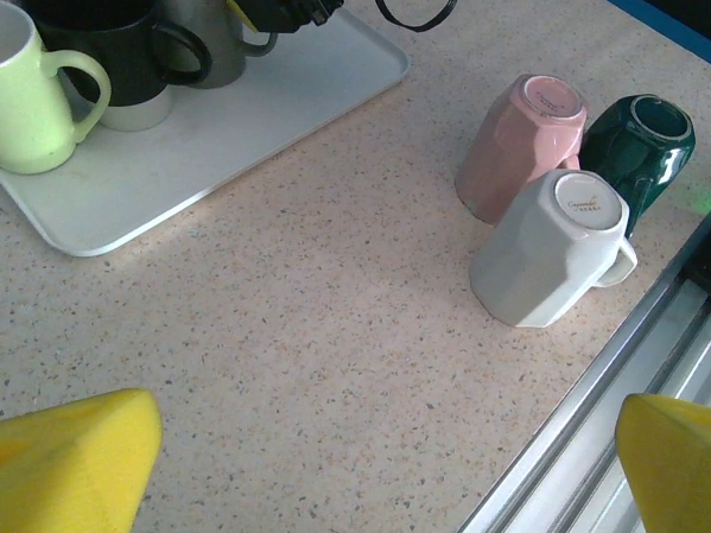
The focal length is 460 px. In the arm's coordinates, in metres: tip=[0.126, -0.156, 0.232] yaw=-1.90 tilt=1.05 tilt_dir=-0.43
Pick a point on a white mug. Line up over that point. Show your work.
White mug: pixel (552, 248)
Spot straight below the gripper: (324, 498)
Gap right in the picture ≈ 0.124 m
Gap up in the picture ≈ 0.132 m
Picture right, in the arm's axes = (cos(yaw), sin(yaw)) = (cos(-1.90), sin(-1.90)) = (-0.323, -0.946)
Picture up, in the arm's axes = (-sin(yaw), cos(yaw)) = (0.946, -0.323)
Move = gap right × picture right + gap up × picture up = 0.124 × (-0.323, -0.946) + 0.132 × (0.946, -0.323) = (0.085, -0.160) m
Target = tip + move = (0.126, -0.156) + (0.085, -0.160) = (0.211, -0.316) m
Length of the move = √(0.085² + (-0.160)²) = 0.181 m
Already lined up (within 0.02 m)? 0.181 ≥ 0.02, so no
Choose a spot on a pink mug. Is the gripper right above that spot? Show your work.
Pink mug: pixel (522, 141)
Spot straight below the gripper: (324, 498)
Gap right in the picture ≈ 0.121 m
Gap up in the picture ≈ 0.226 m
Picture right, in the arm's axes = (cos(yaw), sin(yaw)) = (cos(-1.90), sin(-1.90)) = (-0.323, -0.946)
Picture up, in the arm's axes = (-sin(yaw), cos(yaw)) = (0.946, -0.323)
Move = gap right × picture right + gap up × picture up = 0.121 × (-0.323, -0.946) + 0.226 × (0.946, -0.323) = (0.175, -0.187) m
Target = tip + move = (0.126, -0.156) + (0.175, -0.187) = (0.301, -0.343) m
Length of the move = √(0.175² + (-0.187)²) = 0.256 m
Lined up (within 0.02 m)? 0.256 ≥ 0.02, so no
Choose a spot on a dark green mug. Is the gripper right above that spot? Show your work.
Dark green mug: pixel (641, 153)
Spot straight below the gripper: (324, 498)
Gap right in the picture ≈ 0.209 m
Gap up in the picture ≈ 0.219 m
Picture right, in the arm's axes = (cos(yaw), sin(yaw)) = (cos(-1.90), sin(-1.90)) = (-0.323, -0.946)
Picture up, in the arm's axes = (-sin(yaw), cos(yaw)) = (0.946, -0.323)
Move = gap right × picture right + gap up × picture up = 0.209 × (-0.323, -0.946) + 0.219 × (0.946, -0.323) = (0.140, -0.268) m
Target = tip + move = (0.126, -0.156) + (0.140, -0.268) = (0.266, -0.424) m
Length of the move = √(0.140² + (-0.268)²) = 0.302 m
Lined up (within 0.02 m)? 0.302 ≥ 0.02, so no
